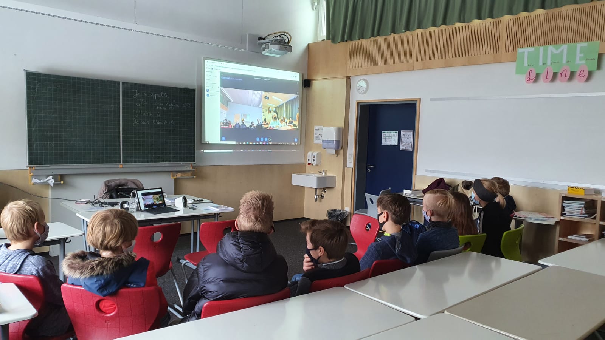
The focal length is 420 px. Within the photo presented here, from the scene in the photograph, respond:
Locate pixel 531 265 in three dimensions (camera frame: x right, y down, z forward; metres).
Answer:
(1.39, 0.58, 2.59)

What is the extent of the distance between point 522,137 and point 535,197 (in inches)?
28.9

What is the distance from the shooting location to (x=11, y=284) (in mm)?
1961

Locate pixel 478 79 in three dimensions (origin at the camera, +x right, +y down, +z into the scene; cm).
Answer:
(230, -119, 554)

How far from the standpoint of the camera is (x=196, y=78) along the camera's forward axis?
6258 millimetres

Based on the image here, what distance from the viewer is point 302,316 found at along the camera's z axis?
1.74 metres

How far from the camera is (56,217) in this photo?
5.11 meters

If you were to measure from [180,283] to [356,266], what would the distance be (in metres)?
2.47

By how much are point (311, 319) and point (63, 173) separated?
4.49 metres

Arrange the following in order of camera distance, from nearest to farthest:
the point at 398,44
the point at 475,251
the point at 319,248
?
1. the point at 319,248
2. the point at 475,251
3. the point at 398,44

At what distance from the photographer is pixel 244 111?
22.2 feet

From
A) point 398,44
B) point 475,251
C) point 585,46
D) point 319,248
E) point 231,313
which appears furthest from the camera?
point 398,44

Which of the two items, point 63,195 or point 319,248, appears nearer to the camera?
point 319,248

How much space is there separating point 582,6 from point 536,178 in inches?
77.7

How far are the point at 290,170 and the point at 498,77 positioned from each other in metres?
3.66

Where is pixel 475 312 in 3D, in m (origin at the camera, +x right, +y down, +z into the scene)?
(0.74, 0.62, 1.82)

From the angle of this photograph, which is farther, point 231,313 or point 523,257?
point 523,257

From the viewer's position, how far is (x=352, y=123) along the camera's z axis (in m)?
7.07

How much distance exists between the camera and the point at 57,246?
5152 millimetres

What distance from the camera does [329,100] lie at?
7293 mm

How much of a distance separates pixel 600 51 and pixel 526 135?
3.76 ft

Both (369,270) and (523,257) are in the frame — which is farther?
(523,257)

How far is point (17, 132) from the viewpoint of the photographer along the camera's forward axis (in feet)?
15.9
